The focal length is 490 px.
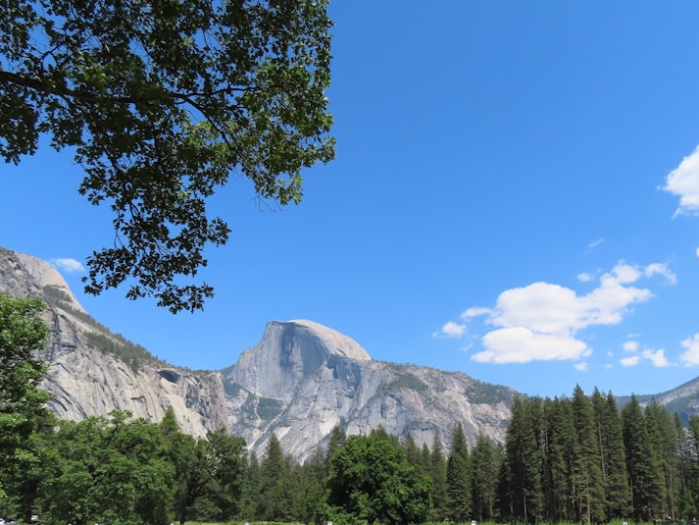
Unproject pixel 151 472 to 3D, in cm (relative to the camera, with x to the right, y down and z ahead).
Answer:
(-1450, 1549, 3736)

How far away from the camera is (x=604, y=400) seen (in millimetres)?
65457

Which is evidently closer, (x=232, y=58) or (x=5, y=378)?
(x=232, y=58)

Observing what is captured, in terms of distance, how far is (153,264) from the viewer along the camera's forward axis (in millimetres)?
9288

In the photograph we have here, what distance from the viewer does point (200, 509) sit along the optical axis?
62.1 metres

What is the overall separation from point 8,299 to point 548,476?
61.2 meters

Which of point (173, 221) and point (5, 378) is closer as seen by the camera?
point (173, 221)

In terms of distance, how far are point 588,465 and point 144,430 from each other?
47.1 metres

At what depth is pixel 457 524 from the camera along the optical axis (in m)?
68.3

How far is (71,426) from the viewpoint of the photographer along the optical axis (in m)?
38.5

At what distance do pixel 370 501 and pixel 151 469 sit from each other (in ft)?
58.2

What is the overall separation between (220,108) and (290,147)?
135 centimetres

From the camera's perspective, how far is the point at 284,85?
24.7ft

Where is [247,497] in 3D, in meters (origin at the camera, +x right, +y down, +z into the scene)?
(-15.40, 35.92, 76.48)

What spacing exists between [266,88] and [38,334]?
1952cm

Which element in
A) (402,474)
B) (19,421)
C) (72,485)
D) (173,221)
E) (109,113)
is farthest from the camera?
(402,474)

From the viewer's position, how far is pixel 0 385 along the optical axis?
2023cm

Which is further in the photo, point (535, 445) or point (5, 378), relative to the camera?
point (535, 445)

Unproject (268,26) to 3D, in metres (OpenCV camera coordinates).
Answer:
(-1.24, -3.67, 7.73)

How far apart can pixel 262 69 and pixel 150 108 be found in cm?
173

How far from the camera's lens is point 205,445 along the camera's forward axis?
64.1 meters

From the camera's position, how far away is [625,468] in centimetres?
5836

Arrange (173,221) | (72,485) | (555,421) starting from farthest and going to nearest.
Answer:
1. (555,421)
2. (72,485)
3. (173,221)
